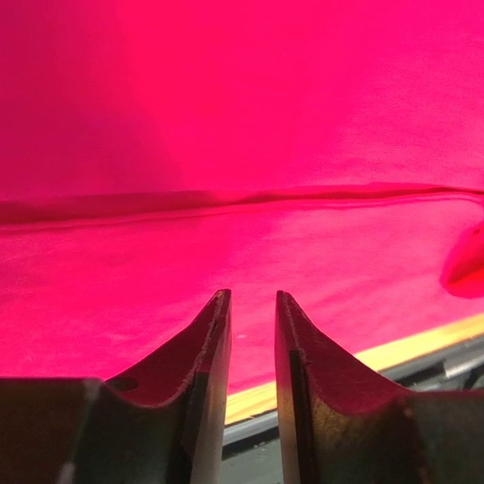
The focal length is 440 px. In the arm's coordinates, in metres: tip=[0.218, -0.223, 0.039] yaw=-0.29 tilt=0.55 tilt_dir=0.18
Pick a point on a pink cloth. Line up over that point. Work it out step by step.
Pink cloth: at (101, 158)
Spot straight below the gripper: (215, 251)
Offset right in the image ≈ -0.034 m
Offset up in the image ≈ 0.047 m
Image right, in the arm's axes = (cos(yaw), sin(yaw)) = (cos(-0.29), sin(-0.29)) = (0.958, -0.286)
Image up, in the arm's axes = (-sin(yaw), cos(yaw)) = (0.286, 0.958)
Move = offset right × image right + offset up × image up = -0.034 × (0.958, -0.286) + 0.047 × (0.286, 0.958) = (-0.019, 0.055) m
Goal = tip + move = (0.218, -0.223) + (-0.019, 0.055) = (0.199, -0.168) m
Distance to move = √((-0.019)² + 0.055²) = 0.058 m
Lined up to begin with (within 0.02 m)? 0.058 ≥ 0.02, so no
